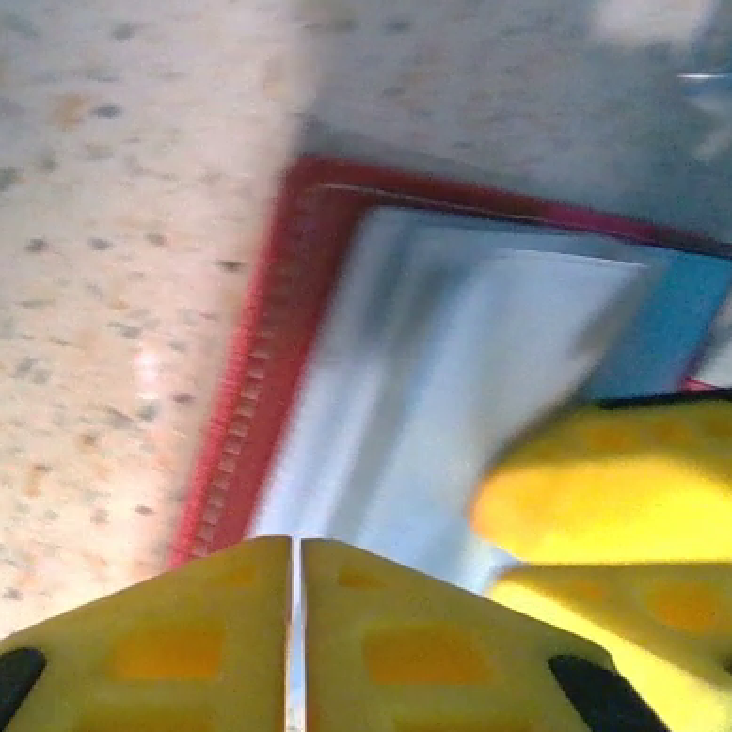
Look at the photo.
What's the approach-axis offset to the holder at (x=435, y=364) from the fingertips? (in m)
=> 0.034 meters
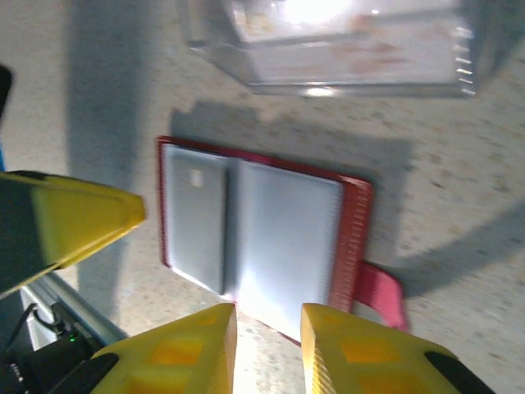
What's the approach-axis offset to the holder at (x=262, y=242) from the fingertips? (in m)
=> 0.085 meters
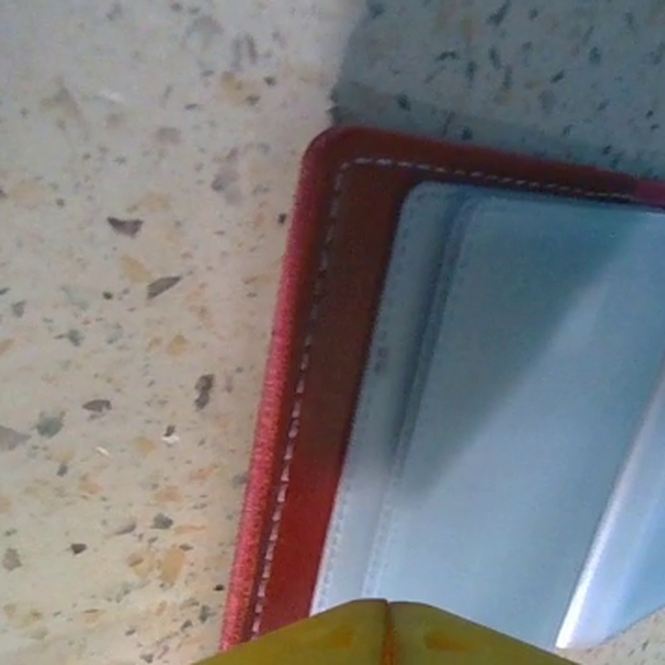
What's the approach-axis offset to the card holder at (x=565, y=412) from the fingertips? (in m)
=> 0.033 meters
